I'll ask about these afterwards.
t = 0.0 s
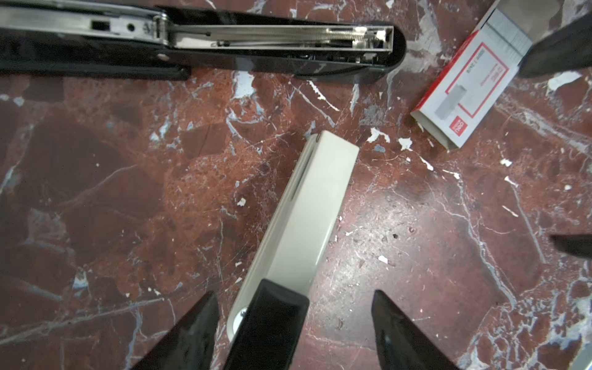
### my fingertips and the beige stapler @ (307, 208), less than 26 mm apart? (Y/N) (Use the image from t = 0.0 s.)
N

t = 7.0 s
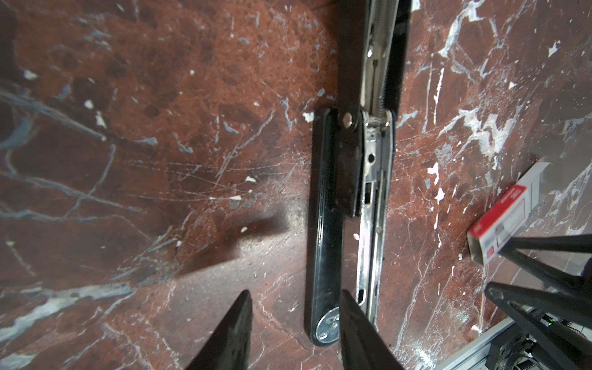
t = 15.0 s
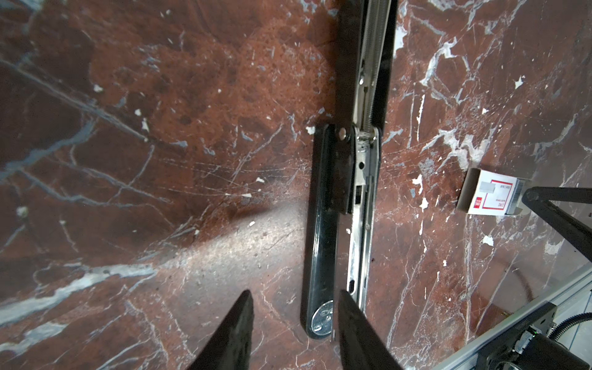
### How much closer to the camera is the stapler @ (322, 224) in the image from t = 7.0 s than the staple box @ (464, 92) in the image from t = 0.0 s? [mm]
26 mm

